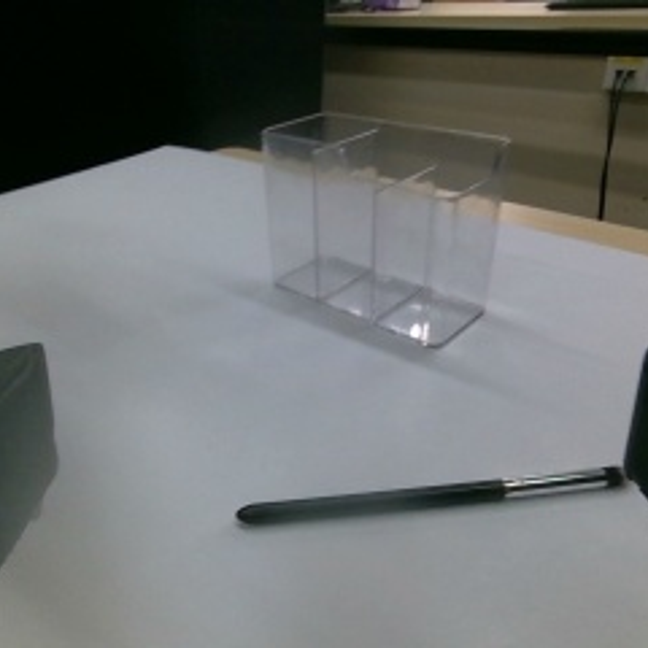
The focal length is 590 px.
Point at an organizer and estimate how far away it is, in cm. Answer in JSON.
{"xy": [384, 187], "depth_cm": 29.3}
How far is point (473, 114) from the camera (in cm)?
150.6
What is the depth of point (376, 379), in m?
0.297
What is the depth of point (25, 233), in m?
0.495
